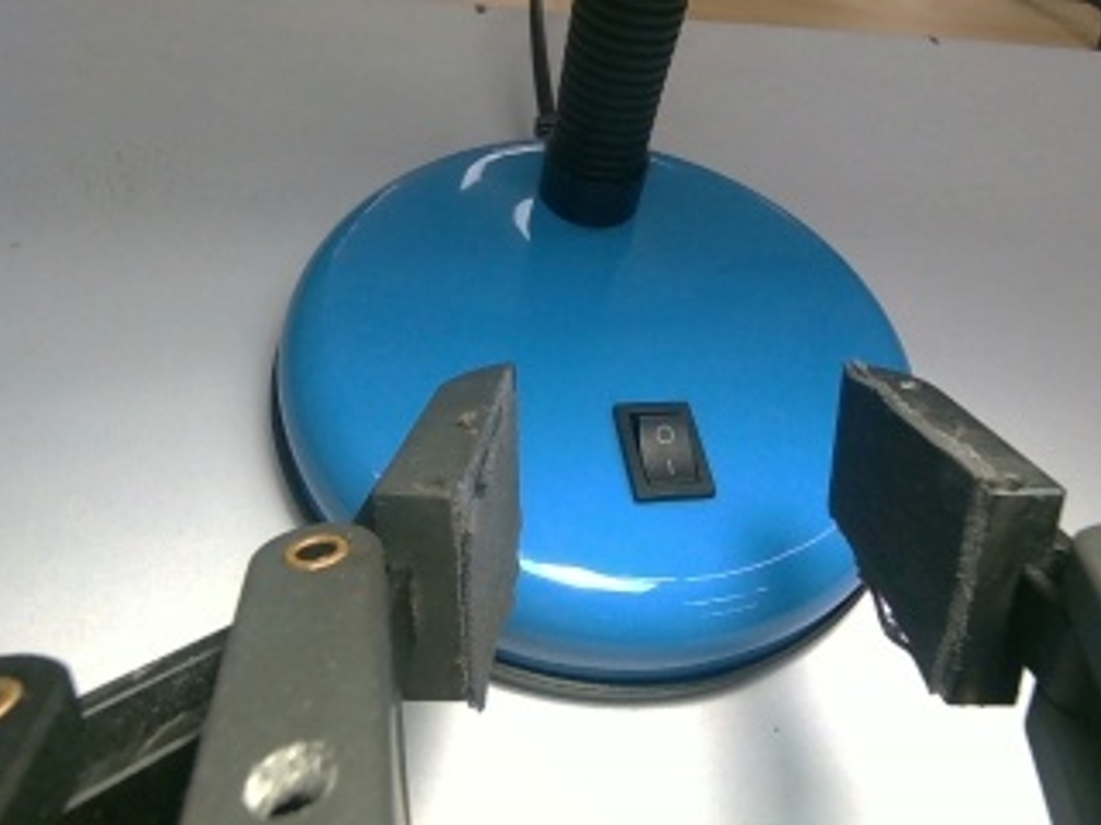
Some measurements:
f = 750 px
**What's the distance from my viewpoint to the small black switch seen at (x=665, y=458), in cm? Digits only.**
13.5

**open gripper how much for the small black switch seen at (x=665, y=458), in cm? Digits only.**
1.5

